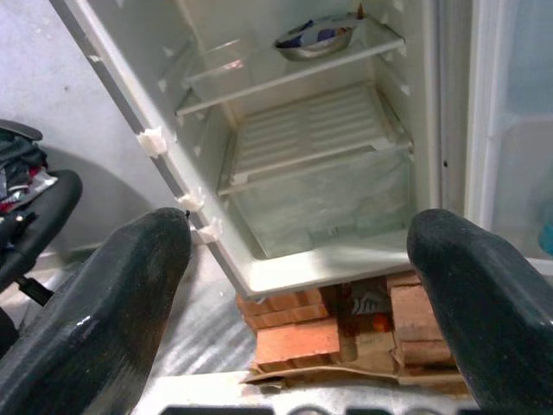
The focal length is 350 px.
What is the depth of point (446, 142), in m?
0.487
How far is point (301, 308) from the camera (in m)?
0.850
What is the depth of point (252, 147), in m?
0.741
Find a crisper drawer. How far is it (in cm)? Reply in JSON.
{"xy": [356, 196], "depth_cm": 71.5}
